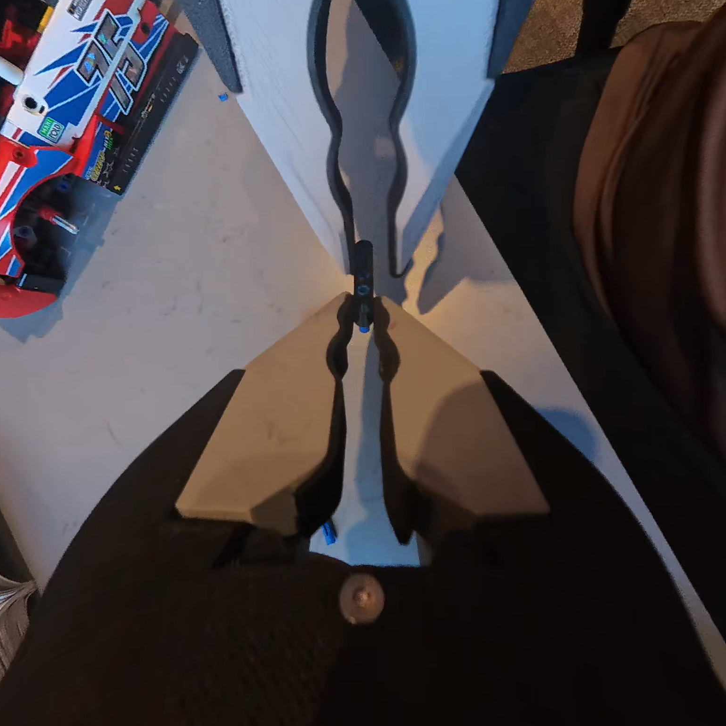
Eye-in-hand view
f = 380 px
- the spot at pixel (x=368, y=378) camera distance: 18.7 cm.
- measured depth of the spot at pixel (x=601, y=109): 23.3 cm.
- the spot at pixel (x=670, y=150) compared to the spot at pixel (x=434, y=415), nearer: The spot at pixel (x=434, y=415).
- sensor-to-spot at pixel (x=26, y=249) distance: 21.8 cm.
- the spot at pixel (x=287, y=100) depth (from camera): 9.4 cm.
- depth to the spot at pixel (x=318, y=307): 19.2 cm.
